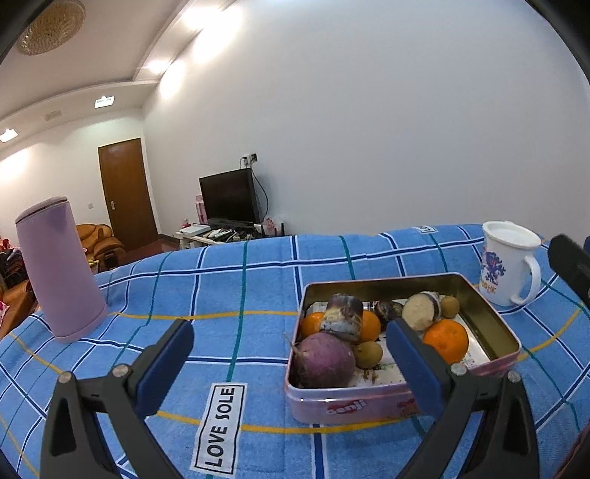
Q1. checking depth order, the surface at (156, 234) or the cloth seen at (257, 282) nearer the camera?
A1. cloth seen at (257, 282)

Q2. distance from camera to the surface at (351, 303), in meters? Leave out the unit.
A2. 0.189

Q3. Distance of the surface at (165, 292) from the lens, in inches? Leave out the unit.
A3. 12.7

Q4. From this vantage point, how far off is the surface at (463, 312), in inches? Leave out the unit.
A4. 8.6

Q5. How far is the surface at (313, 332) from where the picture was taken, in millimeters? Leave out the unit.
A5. 209

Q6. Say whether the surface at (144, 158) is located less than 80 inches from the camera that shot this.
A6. No

